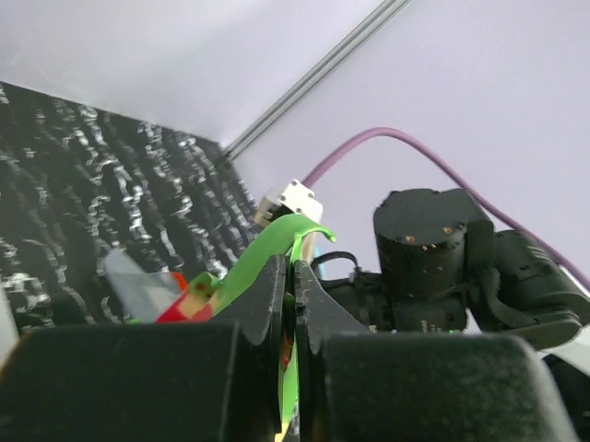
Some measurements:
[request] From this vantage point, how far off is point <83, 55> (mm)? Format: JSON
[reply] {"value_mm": 547}
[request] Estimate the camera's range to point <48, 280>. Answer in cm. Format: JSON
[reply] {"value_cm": 40.0}
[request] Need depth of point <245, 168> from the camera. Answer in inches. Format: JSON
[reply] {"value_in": 39.8}
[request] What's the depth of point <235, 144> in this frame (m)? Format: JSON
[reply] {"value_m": 1.004}
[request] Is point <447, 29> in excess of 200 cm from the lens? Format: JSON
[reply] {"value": false}
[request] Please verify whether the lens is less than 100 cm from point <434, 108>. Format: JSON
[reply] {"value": true}
